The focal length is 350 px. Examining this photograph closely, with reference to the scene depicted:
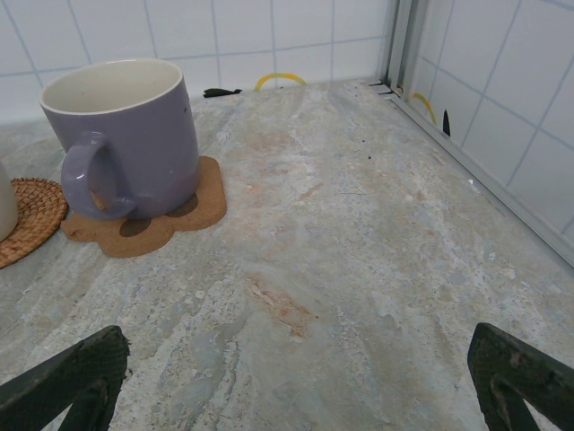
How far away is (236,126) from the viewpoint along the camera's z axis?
0.37m

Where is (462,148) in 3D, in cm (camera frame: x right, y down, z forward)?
(20.4, -8.0, 41.5)

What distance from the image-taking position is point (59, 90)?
22.6 cm

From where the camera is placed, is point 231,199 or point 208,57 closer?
point 231,199

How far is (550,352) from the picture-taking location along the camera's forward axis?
0.18 meters

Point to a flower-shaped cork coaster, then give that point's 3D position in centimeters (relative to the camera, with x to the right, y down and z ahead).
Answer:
(148, 224), at (-10.1, 0.6, 25.0)

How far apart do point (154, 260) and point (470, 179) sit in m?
0.26

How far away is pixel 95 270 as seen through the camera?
0.23m

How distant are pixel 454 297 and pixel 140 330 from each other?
185mm

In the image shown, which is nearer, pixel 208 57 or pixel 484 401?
pixel 484 401

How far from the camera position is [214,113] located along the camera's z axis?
38.8cm

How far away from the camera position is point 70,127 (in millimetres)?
197

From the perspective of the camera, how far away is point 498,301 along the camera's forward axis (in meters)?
0.21

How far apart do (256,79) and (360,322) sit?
371mm

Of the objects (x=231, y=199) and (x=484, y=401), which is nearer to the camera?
(x=484, y=401)

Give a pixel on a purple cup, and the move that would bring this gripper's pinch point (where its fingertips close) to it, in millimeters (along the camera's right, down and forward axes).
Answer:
(126, 139), offset (-98, -79, 108)

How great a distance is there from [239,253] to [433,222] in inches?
5.64

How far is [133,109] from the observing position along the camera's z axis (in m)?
0.20

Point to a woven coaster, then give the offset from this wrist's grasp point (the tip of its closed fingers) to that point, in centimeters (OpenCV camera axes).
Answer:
[27,219], offset (-19.8, -3.2, 16.4)

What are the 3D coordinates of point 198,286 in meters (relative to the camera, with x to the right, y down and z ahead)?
(-0.057, 0.044, 0.219)
